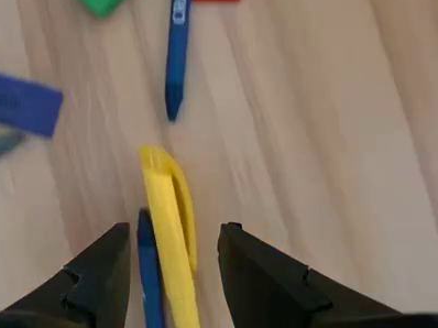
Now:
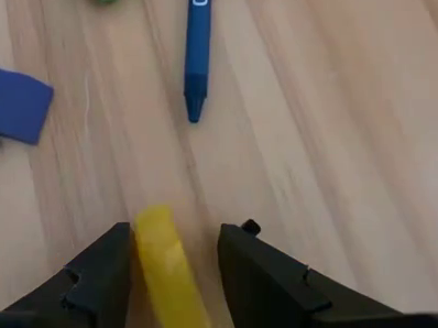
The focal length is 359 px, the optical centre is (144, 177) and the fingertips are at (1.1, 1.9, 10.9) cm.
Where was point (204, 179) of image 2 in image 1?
[180, 167]
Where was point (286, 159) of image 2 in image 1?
[245, 152]
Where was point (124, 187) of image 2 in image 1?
[119, 173]
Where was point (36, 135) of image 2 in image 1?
[51, 131]
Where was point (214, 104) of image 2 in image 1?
[189, 105]
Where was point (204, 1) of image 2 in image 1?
[182, 17]
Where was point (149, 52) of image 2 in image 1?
[137, 59]
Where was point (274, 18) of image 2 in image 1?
[242, 27]
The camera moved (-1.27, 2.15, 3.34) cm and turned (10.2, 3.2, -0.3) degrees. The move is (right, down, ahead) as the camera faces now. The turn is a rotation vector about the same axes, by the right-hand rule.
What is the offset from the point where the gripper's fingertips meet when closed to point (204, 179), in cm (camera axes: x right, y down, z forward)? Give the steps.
In image 1: (180, 167)
Lens distortion: small
Corrected for the turn = (180, 167) rotated by (-10.2, -3.2, 0.3) degrees = (160, 231)
Disparity in y = 231 − 179 = 52 px
Pixels from centre = 231 − 177 = 54 px
Depth = (focal length × move down − pixels from centre × move ahead) / disparity = (359 × 2.15 − 54 × 3.34) / 52 = (771.85 − 180.36) / 52 = 591.49 / 52 = 11.4 cm
Right of the camera = (x − centre x) × depth / focal length = (204 − 144) × 11.4 / 359 = 1.9 cm
Down from the camera = (y − centre y) × depth / focal length = (179 − 177) × 11.4 / 359 = 0.1 cm
From the fingertips = (right, down, depth) − fingertips = (1.9, 0.1, 11.4) − (1.1, 1.9, 10.9) = (0.8, -1.8, 0.5) cm
Would the fingertips close on that exact spot? maybe
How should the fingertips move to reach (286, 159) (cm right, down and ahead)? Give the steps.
In image 1: (245, 152)
Lens distortion: small
Corrected for the turn = (245, 152) rotated by (-10.2, -3.2, 0.3) degrees = (224, 216)
Disparity in x = 224 − 286 = -62 px
Pixels from centre = 224 − 144 = 80 px
Depth = (focal length × move right − pixels from centre × move ahead) / disparity = (359 × (-1.27) − 80 × 3.34) / (-62) = (-455.93 − 267.2) / (-62) = -723.13 / (-62) = 11.7 cm
Right of the camera = (x − centre x) × depth / focal length = (286 − 144) × 11.7 / 359 = 4.6 cm
Down from the camera = (y − centre y) × depth / focal length = (159 − 177) × 11.7 / 359 = -0.6 cm
From the fingertips = (right, down, depth) − fingertips = (4.6, -0.6, 11.7) − (1.1, 1.9, 10.9) = (3.5, -2.5, 0.8) cm
Would the fingertips close on that exact spot? no
